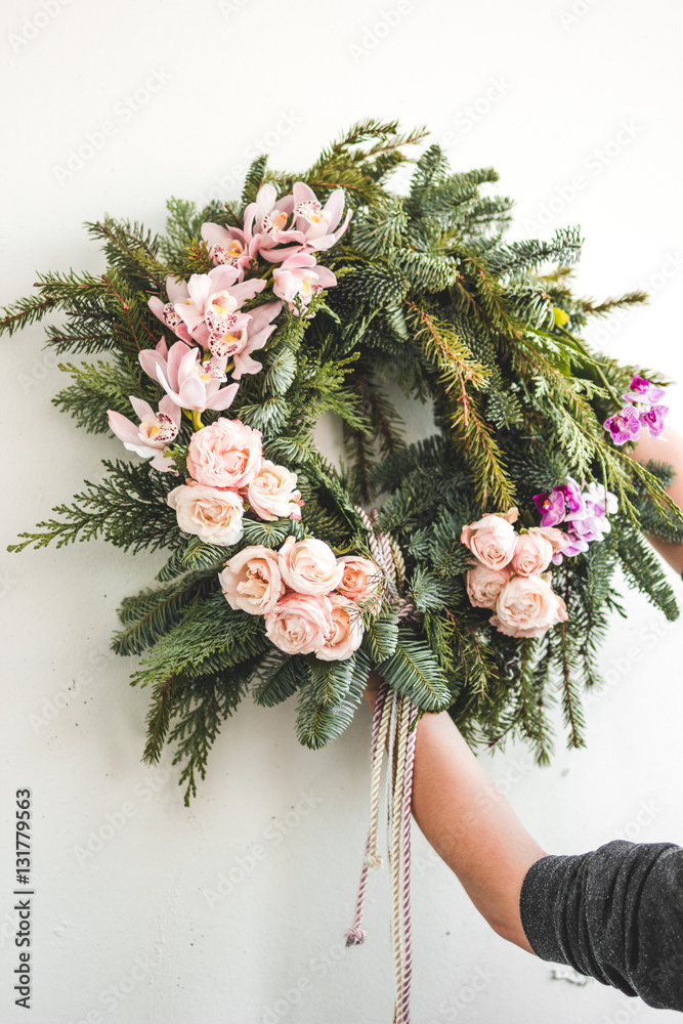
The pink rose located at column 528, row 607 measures 63 mm across.
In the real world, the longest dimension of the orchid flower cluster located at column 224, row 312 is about 271 mm.
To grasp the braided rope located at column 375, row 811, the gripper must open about 7 mm.
